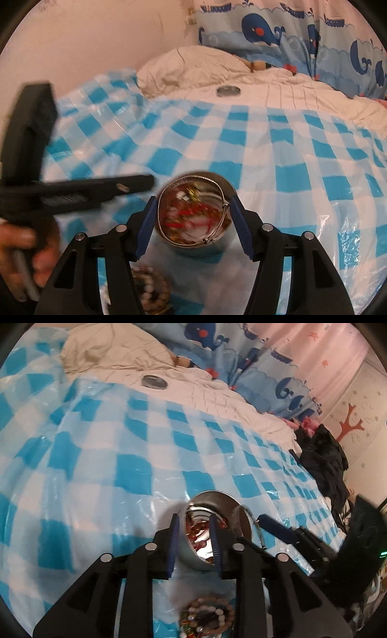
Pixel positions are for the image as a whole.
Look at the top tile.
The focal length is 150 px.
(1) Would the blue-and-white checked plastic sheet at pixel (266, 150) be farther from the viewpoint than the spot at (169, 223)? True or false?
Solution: true
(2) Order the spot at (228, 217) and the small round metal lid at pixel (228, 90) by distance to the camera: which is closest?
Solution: spot at (228, 217)
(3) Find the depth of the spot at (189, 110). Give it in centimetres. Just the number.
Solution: 41.1
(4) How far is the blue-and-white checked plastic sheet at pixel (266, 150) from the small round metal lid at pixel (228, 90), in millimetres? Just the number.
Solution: 409
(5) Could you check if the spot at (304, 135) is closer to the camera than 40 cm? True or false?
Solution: true
